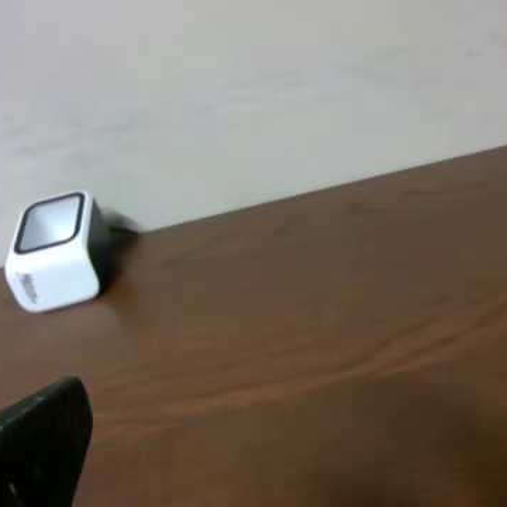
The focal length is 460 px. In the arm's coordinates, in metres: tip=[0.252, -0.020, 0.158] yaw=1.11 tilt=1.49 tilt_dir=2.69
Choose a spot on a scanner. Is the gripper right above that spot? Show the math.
Scanner: pixel (52, 252)
Spot straight below the gripper: below the picture
Offset right in the picture ≈ -0.289 m
Offset up in the picture ≈ 0.331 m
Picture right, in the arm's axes = (cos(yaw), sin(yaw)) = (cos(1.11), sin(1.11)) = (0.445, 0.896)
Picture up, in the arm's axes = (-sin(yaw), cos(yaw)) = (-0.896, 0.445)
Move = offset right × picture right + offset up × picture up = -0.289 × (0.445, 0.896) + 0.331 × (-0.896, 0.445) = (-0.425, -0.112) m
New position = tip + move = (0.252, -0.020) + (-0.425, -0.112) = (-0.173, -0.132) m
Length of the move = √((-0.425)² + (-0.112)²) = 0.440 m
Lined up (within 0.02 m)? 0.440 ≥ 0.02, so no
